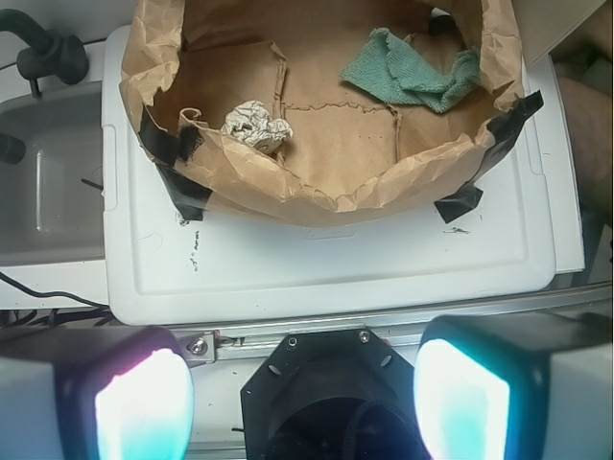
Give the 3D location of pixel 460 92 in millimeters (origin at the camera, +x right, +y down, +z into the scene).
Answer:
(143, -120, 257)

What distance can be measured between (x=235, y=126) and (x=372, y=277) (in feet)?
0.562

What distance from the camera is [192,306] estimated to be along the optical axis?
0.281m

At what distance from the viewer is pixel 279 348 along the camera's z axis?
26.5 cm

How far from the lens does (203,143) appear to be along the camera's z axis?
0.160 m

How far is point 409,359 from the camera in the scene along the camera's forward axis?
274 millimetres

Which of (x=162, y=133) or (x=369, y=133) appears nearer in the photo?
(x=162, y=133)

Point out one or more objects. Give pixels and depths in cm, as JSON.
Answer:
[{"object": "blue cloth", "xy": [408, 72], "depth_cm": 26.7}]

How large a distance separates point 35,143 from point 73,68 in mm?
103

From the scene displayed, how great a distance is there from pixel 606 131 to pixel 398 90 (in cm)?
33.5

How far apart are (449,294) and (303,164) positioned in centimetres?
17.3

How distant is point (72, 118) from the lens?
1.071ft

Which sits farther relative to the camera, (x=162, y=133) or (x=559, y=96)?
(x=559, y=96)

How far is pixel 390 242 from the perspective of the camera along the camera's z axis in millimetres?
280

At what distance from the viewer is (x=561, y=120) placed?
0.935 ft

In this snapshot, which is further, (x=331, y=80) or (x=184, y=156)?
(x=331, y=80)

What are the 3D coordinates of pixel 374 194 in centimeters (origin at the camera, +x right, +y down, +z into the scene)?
(4.0, -2.0, 15.3)

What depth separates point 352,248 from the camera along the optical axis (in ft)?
0.922
